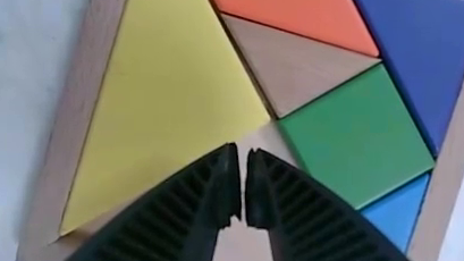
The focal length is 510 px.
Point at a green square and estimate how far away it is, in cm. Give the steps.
Position in the image: (355, 139)
Opposite edges: (329, 92), (385, 194)
Size in the image = √((385 − 329)² + (194 − 92)²) = 116 px
Physical size ≈ 3.6 cm
Distance = focal length × physical size / size in the image = 510 × 3.6 / 116 = 15.8 cm
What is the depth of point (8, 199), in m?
0.16
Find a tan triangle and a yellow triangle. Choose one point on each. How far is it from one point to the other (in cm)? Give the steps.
Tan triangle: at (295, 68), depth ≈ 15.3 cm
Yellow triangle: at (178, 97), depth ≈ 15.4 cm
Difference across the image ≈ 3.6 cm
Depth difference = 15.4 − 15.3 = 0.1 cm
Straight-line distance = √(difference across the image² + depth difference²) = √(3.6² + 0.1²) = 3.6 cm
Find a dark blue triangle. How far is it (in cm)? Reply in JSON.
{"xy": [423, 25], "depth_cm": 15.6}
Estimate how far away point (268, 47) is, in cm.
15.3
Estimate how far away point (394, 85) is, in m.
0.15
